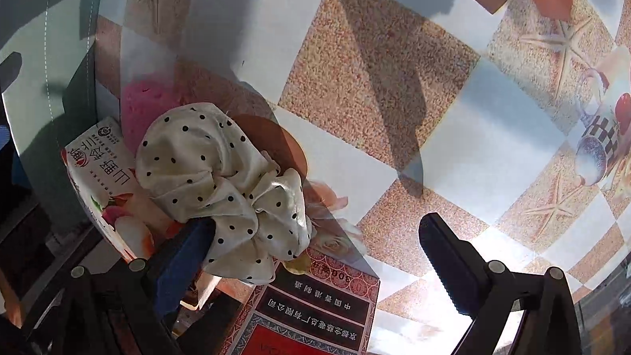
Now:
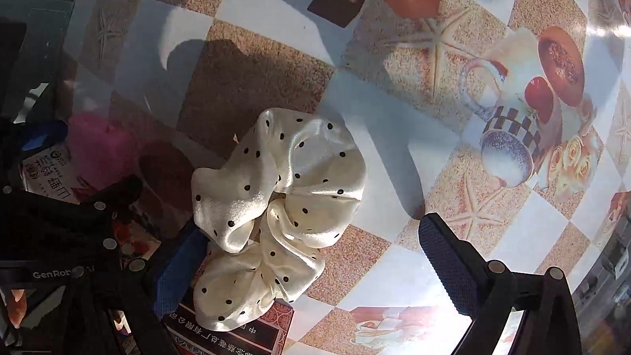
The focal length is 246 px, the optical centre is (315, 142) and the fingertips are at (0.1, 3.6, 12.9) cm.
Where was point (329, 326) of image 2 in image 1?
[407, 293]
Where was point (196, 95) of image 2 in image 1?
[309, 65]
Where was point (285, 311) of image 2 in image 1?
[373, 283]
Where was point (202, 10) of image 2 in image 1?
out of view
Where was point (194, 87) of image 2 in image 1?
[307, 55]
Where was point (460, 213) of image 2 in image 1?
[548, 204]
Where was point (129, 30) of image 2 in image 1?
out of view
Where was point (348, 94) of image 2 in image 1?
[488, 85]
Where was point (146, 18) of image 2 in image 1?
out of view
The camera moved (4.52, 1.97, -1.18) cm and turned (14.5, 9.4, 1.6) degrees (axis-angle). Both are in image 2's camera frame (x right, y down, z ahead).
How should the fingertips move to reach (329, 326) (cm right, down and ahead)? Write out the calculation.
Match in image 1: (407, 293)
Lens distortion: too large to triangulate
Estimated depth ≈ 15.2 cm
Right of the camera ≈ 1.1 cm
Down from the camera ≈ 14.2 cm
From the fingertips = (right, down, depth) - fingertips = (1.1, 14.2, 15.2) - (0.1, 3.6, 12.9) = (1.0, 10.6, 2.3) cm
Would closing now pinch that exact spot? no
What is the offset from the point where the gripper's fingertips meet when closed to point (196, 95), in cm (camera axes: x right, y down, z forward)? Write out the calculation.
Match in image 1: (309, 65)
Lens distortion: too large to triangulate
Estimated depth ≈ 12.5 cm
Right of the camera ≈ -6.7 cm
Down from the camera ≈ -2.6 cm
From the fingertips = (right, down, depth) - fingertips = (-6.7, -2.6, 12.5) - (0.1, 3.6, 12.9) = (-6.8, -6.2, -0.4) cm
Would closing now pinch that exact spot? no
